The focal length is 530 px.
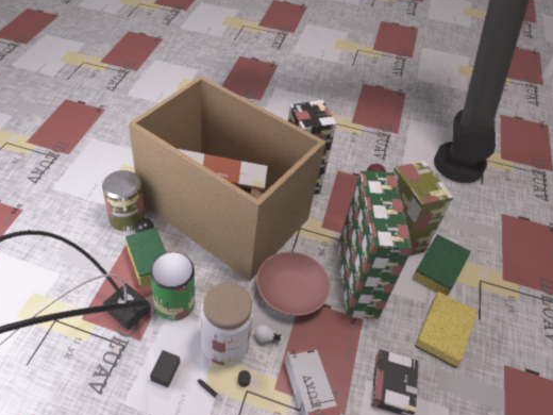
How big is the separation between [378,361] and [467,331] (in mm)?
171

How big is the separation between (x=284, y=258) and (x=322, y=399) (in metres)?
0.27

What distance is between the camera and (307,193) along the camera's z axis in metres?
1.03

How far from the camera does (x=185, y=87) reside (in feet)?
3.36

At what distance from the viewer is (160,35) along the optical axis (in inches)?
60.13

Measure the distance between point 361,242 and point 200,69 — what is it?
2.533 ft

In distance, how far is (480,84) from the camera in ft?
3.52

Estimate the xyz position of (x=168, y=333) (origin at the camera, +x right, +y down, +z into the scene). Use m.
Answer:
(-0.189, 0.219, 0.924)

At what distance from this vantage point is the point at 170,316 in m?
0.93

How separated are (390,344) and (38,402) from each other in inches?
23.24

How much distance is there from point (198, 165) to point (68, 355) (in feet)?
1.27

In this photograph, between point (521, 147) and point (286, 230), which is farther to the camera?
point (521, 147)

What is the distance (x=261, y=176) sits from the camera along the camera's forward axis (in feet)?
3.41

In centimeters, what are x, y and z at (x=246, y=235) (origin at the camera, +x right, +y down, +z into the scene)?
(-5.3, 4.8, 92.2)

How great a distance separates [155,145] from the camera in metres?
0.93

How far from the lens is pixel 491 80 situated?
3.470 ft

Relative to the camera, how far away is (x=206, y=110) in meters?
1.10

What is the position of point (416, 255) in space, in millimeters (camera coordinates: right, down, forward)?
(274, 94, 1093)

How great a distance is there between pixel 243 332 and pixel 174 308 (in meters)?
0.14
